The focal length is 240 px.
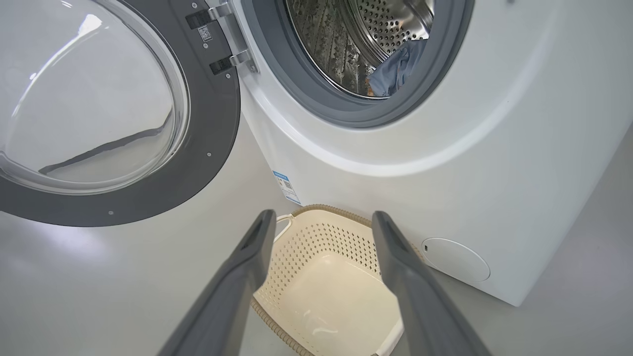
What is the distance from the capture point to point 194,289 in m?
0.563

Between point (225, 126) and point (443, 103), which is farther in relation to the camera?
point (225, 126)

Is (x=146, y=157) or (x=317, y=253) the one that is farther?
(x=317, y=253)

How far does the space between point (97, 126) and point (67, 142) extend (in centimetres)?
4.6

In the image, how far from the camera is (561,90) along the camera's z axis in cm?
17.8

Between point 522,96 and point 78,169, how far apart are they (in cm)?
57.2

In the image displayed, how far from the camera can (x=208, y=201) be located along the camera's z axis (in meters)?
0.851

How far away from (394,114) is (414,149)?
0.175 feet

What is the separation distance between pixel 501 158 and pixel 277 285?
437 millimetres

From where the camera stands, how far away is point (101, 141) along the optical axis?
0.358 m

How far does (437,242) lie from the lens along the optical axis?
1.244 ft

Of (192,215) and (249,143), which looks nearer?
(192,215)

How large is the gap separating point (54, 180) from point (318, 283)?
19.09 inches

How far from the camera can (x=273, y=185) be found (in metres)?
0.820

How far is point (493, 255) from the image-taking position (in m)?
0.321

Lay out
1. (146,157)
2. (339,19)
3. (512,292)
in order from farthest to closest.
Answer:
(339,19), (146,157), (512,292)

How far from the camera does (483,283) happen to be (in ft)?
1.209

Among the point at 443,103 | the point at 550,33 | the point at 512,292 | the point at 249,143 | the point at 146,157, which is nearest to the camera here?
the point at 550,33

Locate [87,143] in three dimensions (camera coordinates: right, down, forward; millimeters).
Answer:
(-346, -53, 349)

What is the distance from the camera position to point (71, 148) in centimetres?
33.9

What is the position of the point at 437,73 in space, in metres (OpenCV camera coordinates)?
(0.128, -0.111, 0.250)

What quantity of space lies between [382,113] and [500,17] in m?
0.154

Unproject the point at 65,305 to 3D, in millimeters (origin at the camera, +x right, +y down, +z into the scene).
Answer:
(-689, 349, 617)
